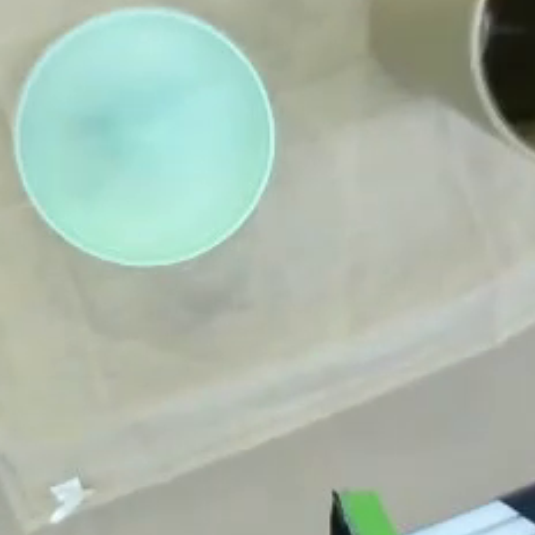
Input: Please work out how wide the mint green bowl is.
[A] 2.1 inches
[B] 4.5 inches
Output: [B] 4.5 inches
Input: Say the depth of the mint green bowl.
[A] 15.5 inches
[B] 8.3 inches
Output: [A] 15.5 inches
